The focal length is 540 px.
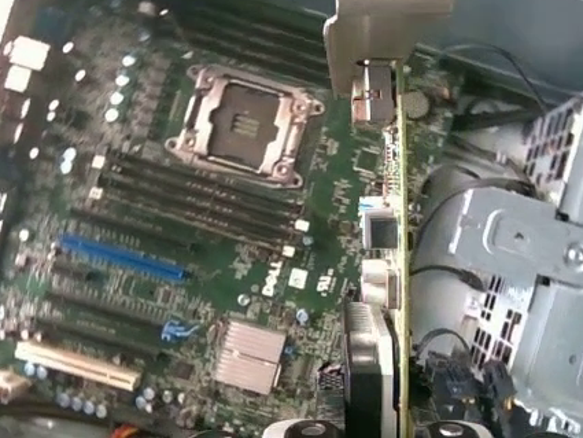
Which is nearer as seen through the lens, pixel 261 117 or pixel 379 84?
pixel 379 84

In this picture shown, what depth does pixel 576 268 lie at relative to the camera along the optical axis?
30.2 cm

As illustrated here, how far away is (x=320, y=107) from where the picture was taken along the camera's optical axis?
39.5cm

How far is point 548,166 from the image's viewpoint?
34.2 centimetres

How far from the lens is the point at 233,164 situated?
396mm

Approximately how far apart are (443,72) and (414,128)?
4.7 centimetres

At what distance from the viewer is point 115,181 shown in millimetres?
401

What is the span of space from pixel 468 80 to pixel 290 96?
0.438 feet

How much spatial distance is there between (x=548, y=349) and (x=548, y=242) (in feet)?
0.206

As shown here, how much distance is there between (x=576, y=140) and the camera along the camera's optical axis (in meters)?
0.305

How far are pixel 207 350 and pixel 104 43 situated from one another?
23.6 cm

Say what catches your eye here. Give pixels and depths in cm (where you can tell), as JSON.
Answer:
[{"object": "empty CPU socket", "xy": [242, 118], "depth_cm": 39.8}, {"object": "drive cage", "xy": [582, 261], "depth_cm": 30.2}, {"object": "motherboard", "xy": [185, 208], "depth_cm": 39.8}, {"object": "gpu", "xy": [391, 247]}]

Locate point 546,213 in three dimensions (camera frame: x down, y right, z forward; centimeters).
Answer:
(-0.3, 15.0, 30.4)

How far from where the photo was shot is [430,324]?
0.398 meters

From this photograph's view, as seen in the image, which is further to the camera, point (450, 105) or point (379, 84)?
point (450, 105)

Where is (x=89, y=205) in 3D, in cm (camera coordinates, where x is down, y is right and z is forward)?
(-1.0, -14.4, 40.6)

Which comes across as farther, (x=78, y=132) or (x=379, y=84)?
(x=78, y=132)

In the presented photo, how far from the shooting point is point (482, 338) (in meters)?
0.373
